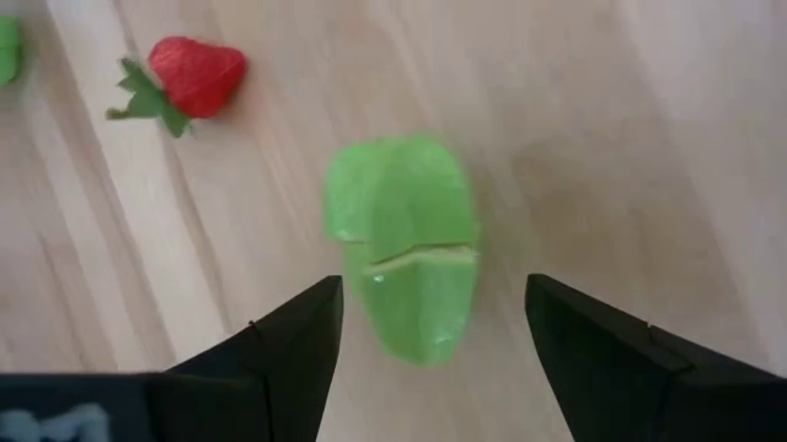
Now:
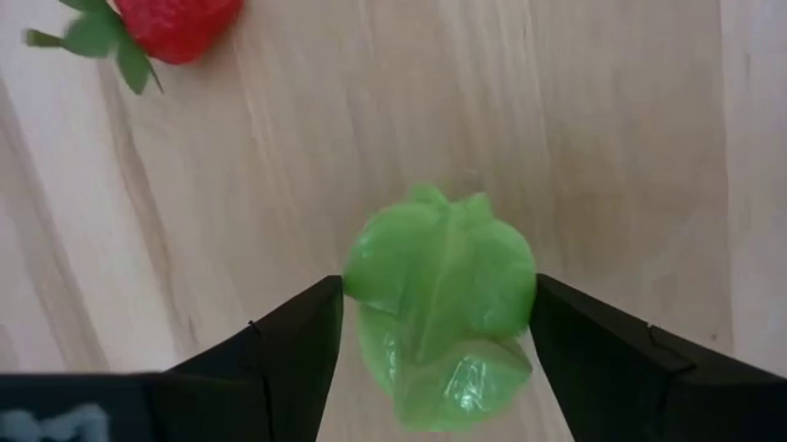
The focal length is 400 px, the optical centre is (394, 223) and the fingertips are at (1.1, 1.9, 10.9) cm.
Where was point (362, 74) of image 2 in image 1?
[338, 95]
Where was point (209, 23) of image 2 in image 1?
[223, 84]
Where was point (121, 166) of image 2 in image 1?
[181, 210]
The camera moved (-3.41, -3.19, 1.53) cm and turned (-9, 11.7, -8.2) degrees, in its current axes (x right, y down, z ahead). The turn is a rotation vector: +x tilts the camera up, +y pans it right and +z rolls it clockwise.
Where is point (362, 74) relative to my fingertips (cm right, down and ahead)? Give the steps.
In image 1: (338, 95)
Lens distortion: small
With the camera's turn undone = (338, 95) rotated by (9, -11.7, 8.2) degrees = (270, -1)
Disparity in x = 270 - 362 = -92 px
Pixels from centre = 270 - 394 = -124 px
Depth = (focal length × move right - pixels from centre × move ahead) / disparity = (400 × (-3.41) - (-124) × 1.53) / (-92) = (-1364 - (-189.72)) / (-92) = -1174.28 / (-92) = 12.8 cm
Right of the camera = (x - centre x) × depth / focal length = (362 - 394) × 12.8 / 400 = -1.0 cm
Down from the camera = (y - centre y) × depth / focal length = (74 - 223) × 12.8 / 400 = -4.8 cm
Offset = (right, down, depth) - fingertips = (-1.0, -4.8, 12.8) - (1.1, 1.9, 10.9) = (-2.1, -6.7, 1.9) cm
Would closing now pinch that exact spot? no
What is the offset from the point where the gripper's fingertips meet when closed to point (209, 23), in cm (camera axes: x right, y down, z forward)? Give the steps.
In image 1: (223, 84)
Lens distortion: small
With the camera's turn undone = (223, 84) rotated by (9, -11.7, 8.2) degrees = (128, -49)
Disparity in x = 128 - 209 = -81 px
Pixels from centre = 128 - 394 = -266 px
Depth = (focal length × move right - pixels from centre × move ahead) / disparity = (400 × (-3.41) - (-266) × 1.53) / (-81) = (-1364 - (-406.98)) / (-81) = -957.02 / (-81) = 11.8 cm
Right of the camera = (x - centre x) × depth / focal length = (209 - 394) × 11.8 / 400 = -5.5 cm
Down from the camera = (y - centre y) × depth / focal length = (23 - 223) × 11.8 / 400 = -5.9 cm
Offset = (right, down, depth) - fingertips = (-5.5, -5.9, 11.8) - (1.1, 1.9, 10.9) = (-6.6, -7.8, 0.9) cm
Would closing now pinch that exact spot? no
